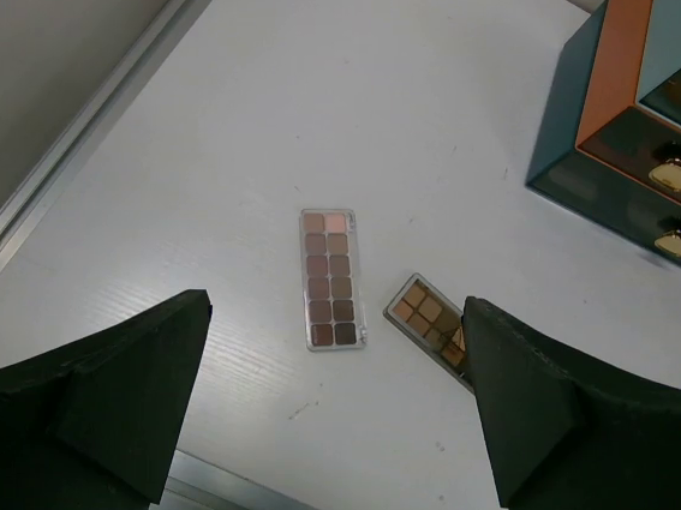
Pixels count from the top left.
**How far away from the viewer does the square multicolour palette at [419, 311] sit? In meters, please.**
From the viewpoint of this photo, the square multicolour palette at [419, 311] is 0.438 meters away.

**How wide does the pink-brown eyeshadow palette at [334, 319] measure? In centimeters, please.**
The physical width of the pink-brown eyeshadow palette at [334, 319] comes out to 5.1 centimeters.

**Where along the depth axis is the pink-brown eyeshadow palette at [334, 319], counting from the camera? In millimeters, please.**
The distance between the lens and the pink-brown eyeshadow palette at [334, 319] is 417 millimeters.

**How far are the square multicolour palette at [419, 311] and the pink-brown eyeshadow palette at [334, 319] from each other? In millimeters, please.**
The segment joining the square multicolour palette at [419, 311] and the pink-brown eyeshadow palette at [334, 319] has a length of 81 millimeters.

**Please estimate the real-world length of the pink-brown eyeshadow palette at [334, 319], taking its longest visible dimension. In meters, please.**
The longest side of the pink-brown eyeshadow palette at [334, 319] is approximately 0.129 meters.

